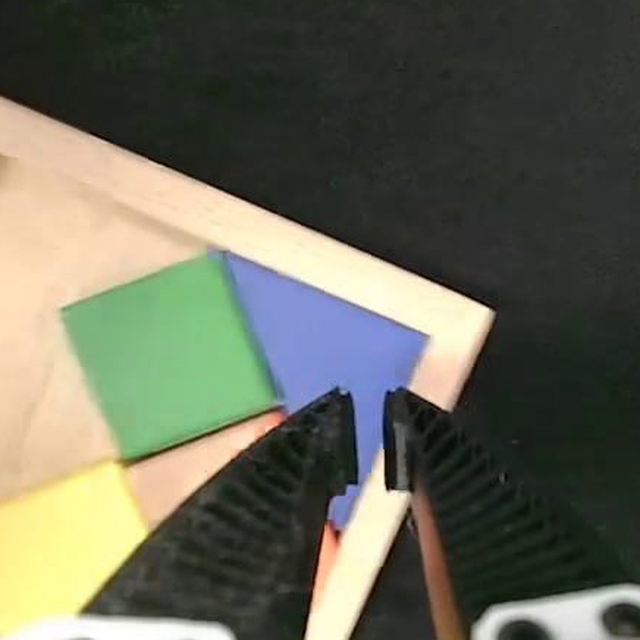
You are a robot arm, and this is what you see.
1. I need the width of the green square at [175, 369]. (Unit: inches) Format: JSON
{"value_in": 1.4}
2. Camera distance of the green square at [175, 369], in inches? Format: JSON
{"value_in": 5.6}
